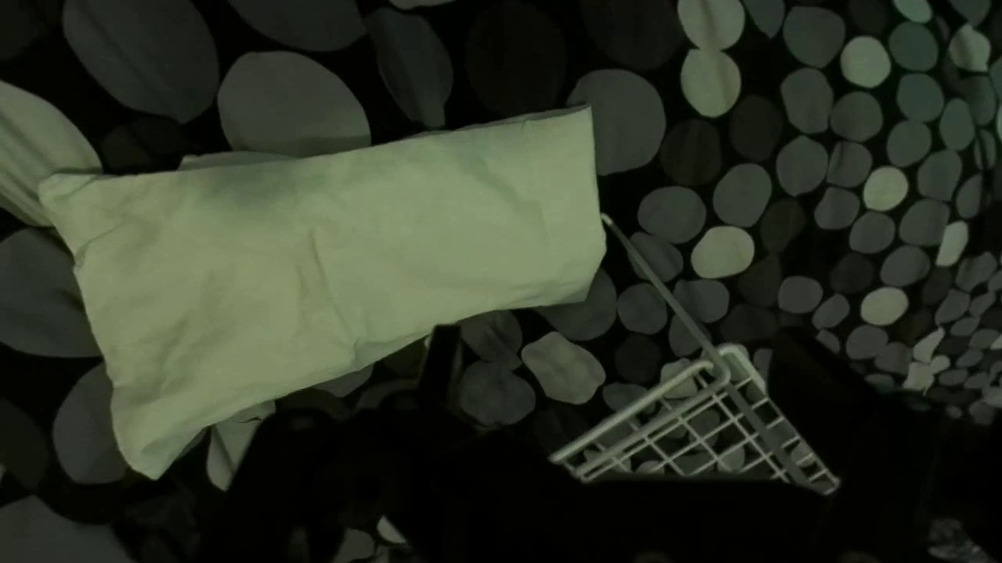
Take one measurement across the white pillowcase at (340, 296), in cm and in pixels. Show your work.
True span ≈ 35.8 cm
Endpoints: (92, 327), (598, 264)
Span in pixels = √((598 − 92)² + (327 − 264)²) = 510 px
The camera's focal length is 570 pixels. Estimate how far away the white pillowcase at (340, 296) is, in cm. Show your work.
Distance from the camera = focal length × true span / span in pixels = 570 × 35.8 / 510 = 40.0 cm
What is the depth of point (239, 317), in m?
0.40
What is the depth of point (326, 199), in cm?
38.6
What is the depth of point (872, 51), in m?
0.47
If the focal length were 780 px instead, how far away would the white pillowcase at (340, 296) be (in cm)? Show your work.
Distance from the camera = focal length × true span / span in pixels = 780 × 35.8 / 510 = 54.8 cm
